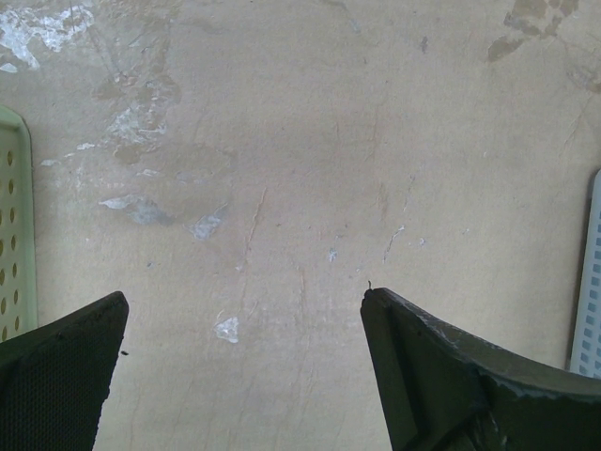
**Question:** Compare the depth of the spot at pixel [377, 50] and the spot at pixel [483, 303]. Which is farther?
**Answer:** Between the spot at pixel [377, 50] and the spot at pixel [483, 303], the greater distance from the camera belongs to the spot at pixel [483, 303].

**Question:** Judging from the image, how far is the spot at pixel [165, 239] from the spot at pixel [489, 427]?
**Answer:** Between the spot at pixel [165, 239] and the spot at pixel [489, 427], the distance is 20.6cm.

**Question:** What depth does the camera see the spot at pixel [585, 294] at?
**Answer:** Measured from the camera, the spot at pixel [585, 294] is 34.2cm away.

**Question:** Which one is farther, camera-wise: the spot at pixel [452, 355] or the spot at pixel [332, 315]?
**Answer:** Given the spot at pixel [452, 355] and the spot at pixel [332, 315], the farther one from the lens is the spot at pixel [332, 315].

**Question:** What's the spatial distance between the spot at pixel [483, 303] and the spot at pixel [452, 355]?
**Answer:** The vector from the spot at pixel [483, 303] to the spot at pixel [452, 355] has a length of 26.1cm.

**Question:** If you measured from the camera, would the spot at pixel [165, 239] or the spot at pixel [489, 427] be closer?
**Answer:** Measured from the camera, the closer of the spot at pixel [165, 239] and the spot at pixel [489, 427] is the spot at pixel [489, 427].

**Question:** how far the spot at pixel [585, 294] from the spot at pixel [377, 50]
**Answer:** Going straight from the spot at pixel [585, 294] to the spot at pixel [377, 50] covers 25.9cm.

